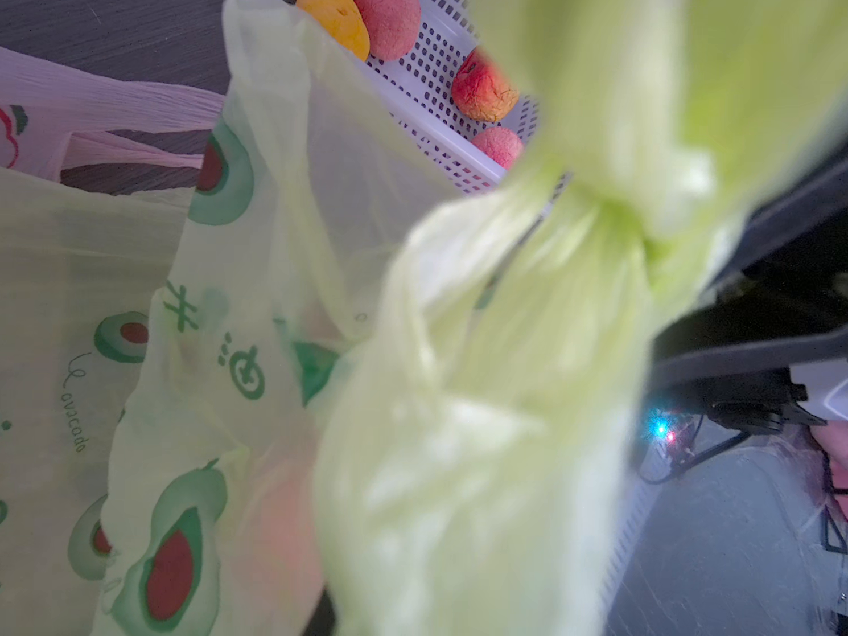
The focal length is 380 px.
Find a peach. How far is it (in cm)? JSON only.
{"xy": [485, 96], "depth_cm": 37.3}
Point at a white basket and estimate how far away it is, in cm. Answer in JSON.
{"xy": [413, 82], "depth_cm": 39.5}
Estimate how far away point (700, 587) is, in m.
0.44
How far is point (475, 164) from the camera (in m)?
0.27
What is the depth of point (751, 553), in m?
0.49
